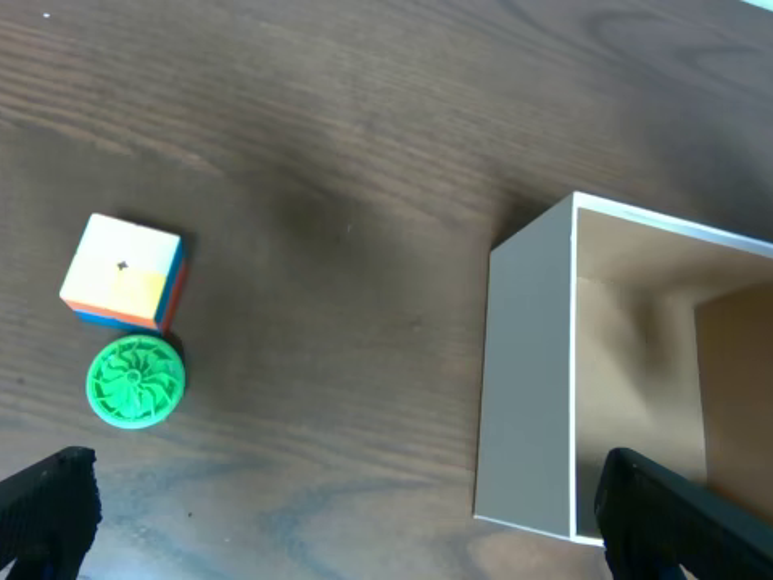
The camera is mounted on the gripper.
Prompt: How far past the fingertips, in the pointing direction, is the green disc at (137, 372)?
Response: 17 cm

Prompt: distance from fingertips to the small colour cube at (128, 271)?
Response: 22 cm

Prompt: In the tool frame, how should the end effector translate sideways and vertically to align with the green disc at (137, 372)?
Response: 11 cm to the left, then 10 cm down

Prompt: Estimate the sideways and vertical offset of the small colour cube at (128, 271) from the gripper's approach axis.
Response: 11 cm to the left, then 4 cm down

